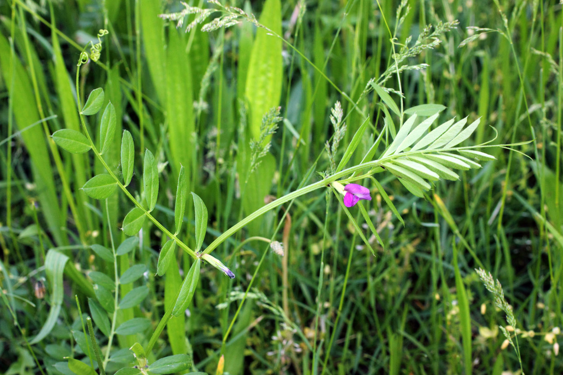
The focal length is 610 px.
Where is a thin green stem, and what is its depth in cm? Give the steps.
Position in the image: (121, 185)
Endpoints: (77, 68), (194, 257)
Size in the image = √((194 − 77)² + (257 − 68)²) = 222 px
Real size ≈ 7.5 cm
Distance = focal length × real size ÷ size in the image = 610 × 7.5 ÷ 222 = 20.6 cm
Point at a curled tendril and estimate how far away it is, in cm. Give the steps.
Position in the image: (93, 49)
Endpoints: (79, 66), (107, 30)
Size in the image = √((107 − 79)² + (66 − 30)²) = 46 px
Real size ≈ 1.6 cm
Distance = focal length × real size ÷ size in the image = 610 × 1.6 ÷ 46 = 21.2 cm
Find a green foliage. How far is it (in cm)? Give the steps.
Position in the image: (71, 140)
Endpoints: (53, 133), (90, 148)
Size in the image = √((90 − 53)² + (148 − 133)²) = 40 px
Real size ≈ 1.4 cm
Distance = focal length × real size ÷ size in the image = 610 × 1.4 ÷ 40 = 21.4 cm
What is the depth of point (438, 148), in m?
0.20
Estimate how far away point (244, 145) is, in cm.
31.4
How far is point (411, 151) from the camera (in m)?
0.20
